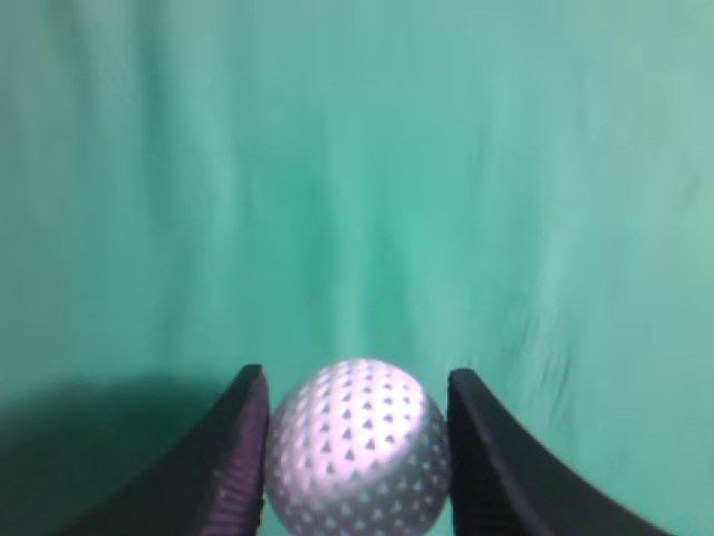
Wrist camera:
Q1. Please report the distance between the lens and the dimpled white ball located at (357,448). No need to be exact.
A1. 10cm

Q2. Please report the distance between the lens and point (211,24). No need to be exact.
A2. 22cm

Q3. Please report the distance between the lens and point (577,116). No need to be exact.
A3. 22cm

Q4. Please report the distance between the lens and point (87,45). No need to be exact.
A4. 22cm

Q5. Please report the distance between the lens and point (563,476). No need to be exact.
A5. 8cm

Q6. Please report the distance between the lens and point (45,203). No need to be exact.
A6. 22cm

